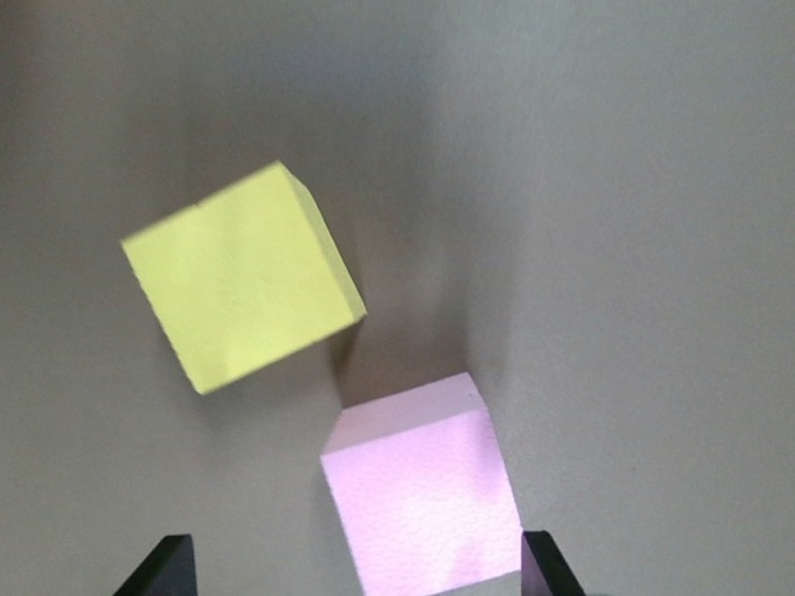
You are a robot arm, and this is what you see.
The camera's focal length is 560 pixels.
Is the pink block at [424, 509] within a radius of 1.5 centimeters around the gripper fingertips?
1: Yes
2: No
2
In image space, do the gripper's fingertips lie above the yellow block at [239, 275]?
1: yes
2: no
2
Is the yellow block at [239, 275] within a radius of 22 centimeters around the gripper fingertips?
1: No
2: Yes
2
